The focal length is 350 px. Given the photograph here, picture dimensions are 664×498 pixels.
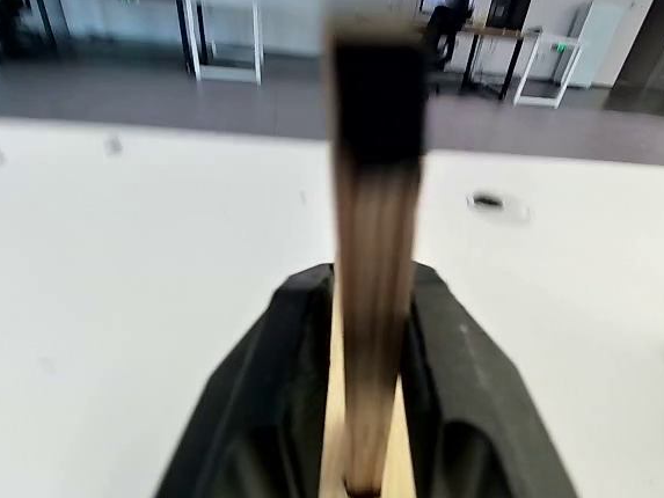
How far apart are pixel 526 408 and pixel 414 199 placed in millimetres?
37

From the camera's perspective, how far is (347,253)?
0.059 m

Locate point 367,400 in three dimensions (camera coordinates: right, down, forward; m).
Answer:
(0.009, 0.036, 0.083)

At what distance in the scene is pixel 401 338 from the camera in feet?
0.224

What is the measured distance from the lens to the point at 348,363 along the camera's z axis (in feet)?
0.254

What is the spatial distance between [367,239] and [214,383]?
0.036 metres

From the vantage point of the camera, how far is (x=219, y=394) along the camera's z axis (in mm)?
58

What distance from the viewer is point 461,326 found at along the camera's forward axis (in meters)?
0.065

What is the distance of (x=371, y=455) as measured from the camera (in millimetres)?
98

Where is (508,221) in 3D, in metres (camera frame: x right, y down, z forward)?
(0.172, -0.026, 0.340)

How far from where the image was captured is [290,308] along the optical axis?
0.228 feet

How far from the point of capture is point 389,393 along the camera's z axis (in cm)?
8.1

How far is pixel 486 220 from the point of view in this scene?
33.7 centimetres

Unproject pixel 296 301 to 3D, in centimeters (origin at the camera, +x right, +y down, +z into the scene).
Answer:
(-0.7, 1.1, 7.1)

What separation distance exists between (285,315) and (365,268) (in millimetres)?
20
